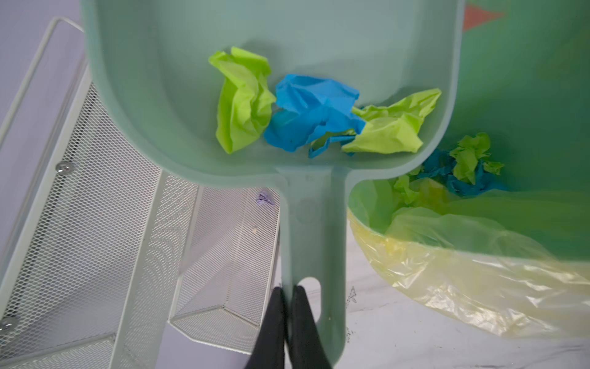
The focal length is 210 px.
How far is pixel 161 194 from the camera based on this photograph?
0.170 m

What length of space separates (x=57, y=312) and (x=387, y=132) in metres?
0.342

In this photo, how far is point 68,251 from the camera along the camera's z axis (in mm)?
219

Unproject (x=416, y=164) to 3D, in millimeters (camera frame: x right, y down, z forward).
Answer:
(61, -8, 99)

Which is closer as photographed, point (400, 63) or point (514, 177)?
point (400, 63)

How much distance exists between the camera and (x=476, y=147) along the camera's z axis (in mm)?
311

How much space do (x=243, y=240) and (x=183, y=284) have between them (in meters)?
0.120

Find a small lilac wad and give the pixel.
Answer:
(265, 197)

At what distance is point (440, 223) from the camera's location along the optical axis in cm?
13.9

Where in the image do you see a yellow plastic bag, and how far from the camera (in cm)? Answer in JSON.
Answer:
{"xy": [462, 280], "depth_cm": 16.2}

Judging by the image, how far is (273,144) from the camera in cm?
10.6

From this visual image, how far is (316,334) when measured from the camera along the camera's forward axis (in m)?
0.069

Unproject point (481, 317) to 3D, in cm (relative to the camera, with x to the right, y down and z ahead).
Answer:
(15.7, 10.3, 16.9)

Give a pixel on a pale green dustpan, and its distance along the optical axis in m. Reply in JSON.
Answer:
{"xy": [160, 95], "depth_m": 0.089}

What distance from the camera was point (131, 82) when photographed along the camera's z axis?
0.078 m

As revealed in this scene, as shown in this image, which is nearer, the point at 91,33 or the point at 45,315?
the point at 91,33

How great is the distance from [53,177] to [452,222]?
357 millimetres

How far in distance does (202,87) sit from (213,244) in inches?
12.78

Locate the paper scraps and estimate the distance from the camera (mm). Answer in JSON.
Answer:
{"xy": [306, 108], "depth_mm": 101}

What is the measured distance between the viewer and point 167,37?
0.087 metres

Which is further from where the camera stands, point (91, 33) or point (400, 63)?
point (400, 63)
